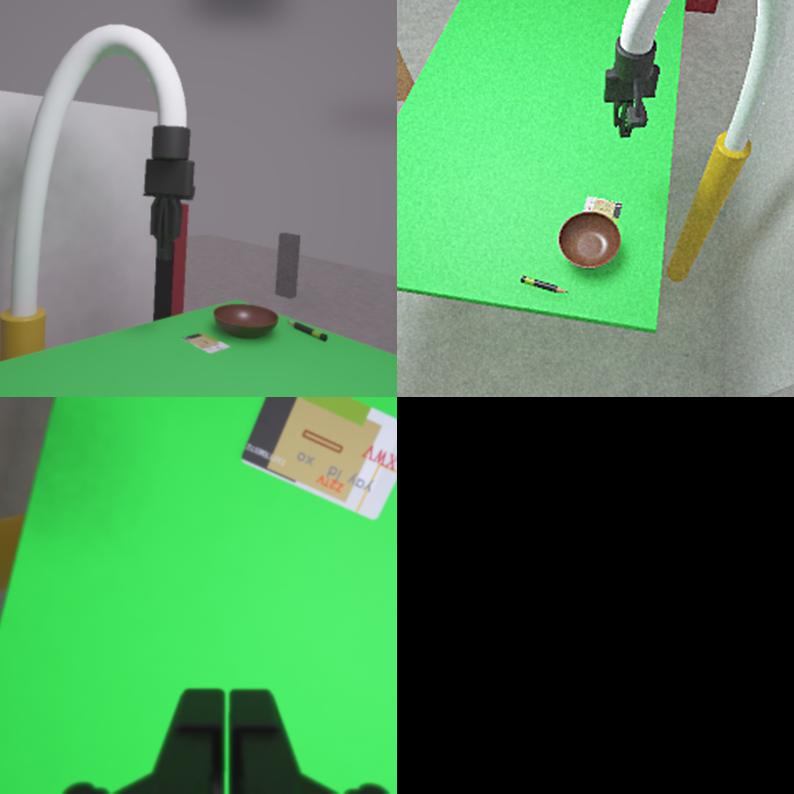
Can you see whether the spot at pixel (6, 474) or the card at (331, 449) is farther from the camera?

The spot at pixel (6, 474).

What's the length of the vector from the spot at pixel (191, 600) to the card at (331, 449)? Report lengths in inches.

4.7 inches.

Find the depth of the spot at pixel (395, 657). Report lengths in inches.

11.6 inches.

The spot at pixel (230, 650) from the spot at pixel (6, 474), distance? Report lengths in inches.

38.3 inches.

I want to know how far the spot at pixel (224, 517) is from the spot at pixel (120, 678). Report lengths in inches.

4.7 inches.

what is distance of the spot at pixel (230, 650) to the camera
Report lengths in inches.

11.8 inches.

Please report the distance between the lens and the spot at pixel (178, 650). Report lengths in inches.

11.8 inches.

